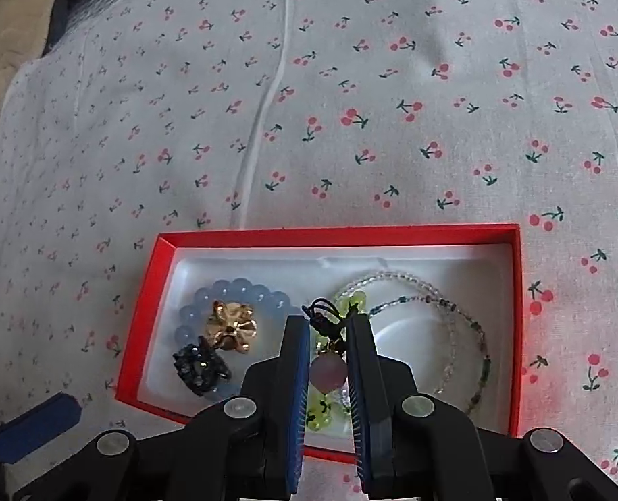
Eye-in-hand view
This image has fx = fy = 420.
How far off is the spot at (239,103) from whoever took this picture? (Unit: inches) 12in
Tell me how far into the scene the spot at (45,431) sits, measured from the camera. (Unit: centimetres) 17cm
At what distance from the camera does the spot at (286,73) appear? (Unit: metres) 0.30m
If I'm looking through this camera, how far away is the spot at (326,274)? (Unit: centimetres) 19cm
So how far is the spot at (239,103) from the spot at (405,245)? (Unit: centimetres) 20cm
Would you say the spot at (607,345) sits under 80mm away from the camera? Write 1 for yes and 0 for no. 0
